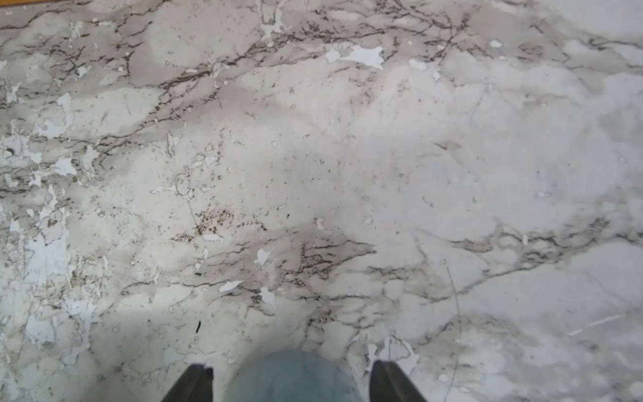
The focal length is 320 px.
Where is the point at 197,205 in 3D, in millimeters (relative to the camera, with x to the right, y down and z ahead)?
(-68, 2, 168)

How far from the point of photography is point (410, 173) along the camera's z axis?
0.182m

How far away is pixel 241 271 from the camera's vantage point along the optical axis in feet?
0.545

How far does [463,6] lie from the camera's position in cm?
19.7

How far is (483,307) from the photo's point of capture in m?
0.176

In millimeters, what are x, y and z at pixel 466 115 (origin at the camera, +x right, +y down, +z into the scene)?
(78, -44, 189)

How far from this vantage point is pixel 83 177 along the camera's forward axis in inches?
6.44

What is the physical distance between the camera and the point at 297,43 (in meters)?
0.185

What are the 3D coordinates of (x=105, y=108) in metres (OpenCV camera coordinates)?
(-0.123, -0.049, 0.170)

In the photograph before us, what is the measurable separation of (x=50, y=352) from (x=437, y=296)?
202 millimetres

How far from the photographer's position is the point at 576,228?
186 mm

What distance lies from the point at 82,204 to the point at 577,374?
0.267 m

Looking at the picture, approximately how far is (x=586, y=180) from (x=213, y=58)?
21.2cm

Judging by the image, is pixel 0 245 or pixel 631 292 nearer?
pixel 0 245

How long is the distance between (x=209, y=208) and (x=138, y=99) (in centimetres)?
7.2

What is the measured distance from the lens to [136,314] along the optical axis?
0.158 metres

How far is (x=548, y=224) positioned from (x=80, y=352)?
0.251m

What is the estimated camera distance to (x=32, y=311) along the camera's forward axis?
0.152 meters

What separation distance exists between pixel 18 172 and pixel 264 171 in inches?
5.45
